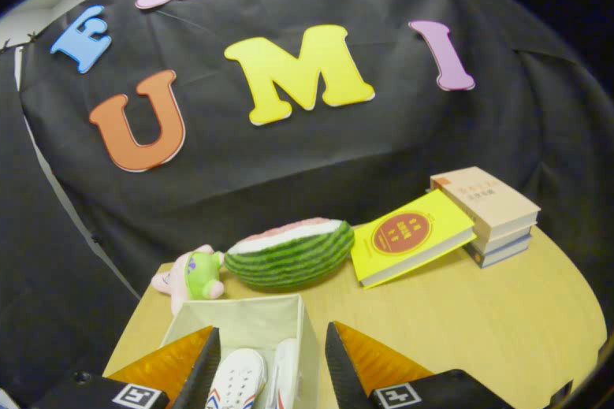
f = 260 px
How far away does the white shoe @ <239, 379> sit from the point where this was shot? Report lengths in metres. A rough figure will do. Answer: Approximately 0.35 metres.
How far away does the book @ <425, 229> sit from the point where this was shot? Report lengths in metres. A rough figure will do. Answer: Approximately 0.48 metres.
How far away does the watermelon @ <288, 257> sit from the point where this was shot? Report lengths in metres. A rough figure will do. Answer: Approximately 0.51 metres.
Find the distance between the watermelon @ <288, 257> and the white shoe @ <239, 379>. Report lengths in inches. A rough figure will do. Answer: Approximately 11 inches.
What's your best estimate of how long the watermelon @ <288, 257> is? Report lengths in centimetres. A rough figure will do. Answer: Approximately 28 centimetres.
